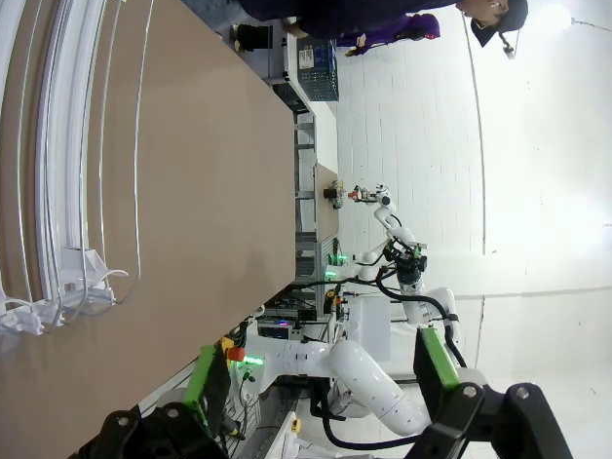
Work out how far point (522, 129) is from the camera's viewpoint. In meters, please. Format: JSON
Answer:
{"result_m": 4.114}
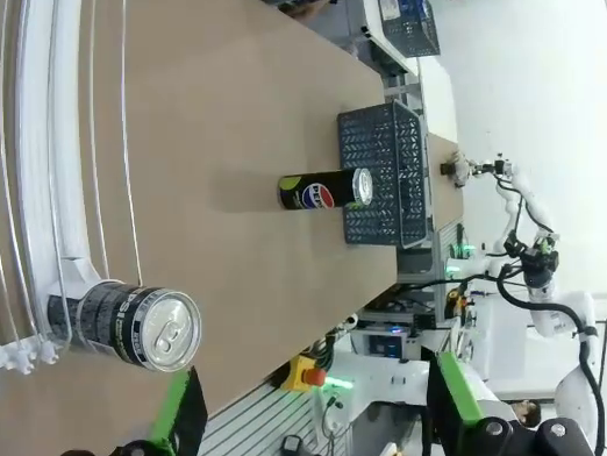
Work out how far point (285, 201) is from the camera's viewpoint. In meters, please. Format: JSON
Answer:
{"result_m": 0.675}
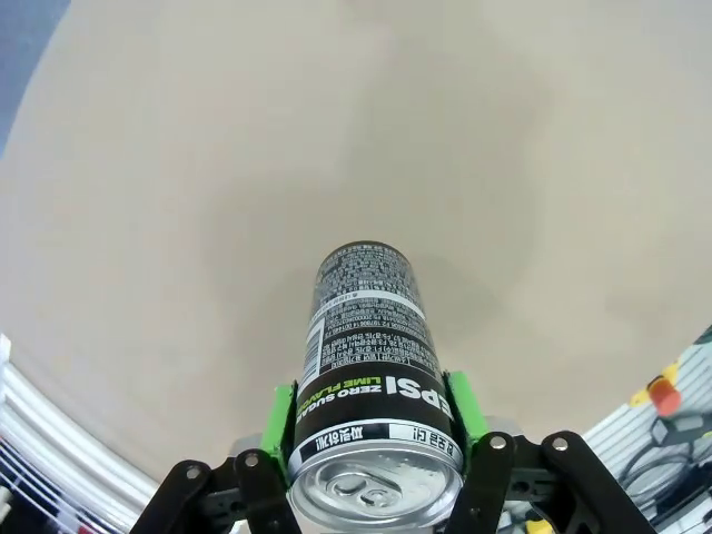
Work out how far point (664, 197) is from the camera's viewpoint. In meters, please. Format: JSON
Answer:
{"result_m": 0.241}
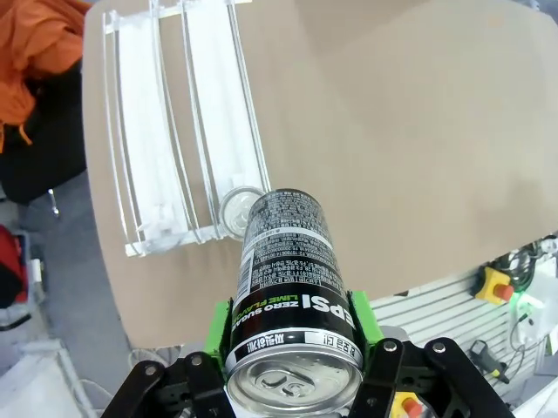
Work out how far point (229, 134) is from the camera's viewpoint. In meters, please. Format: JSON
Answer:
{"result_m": 0.435}
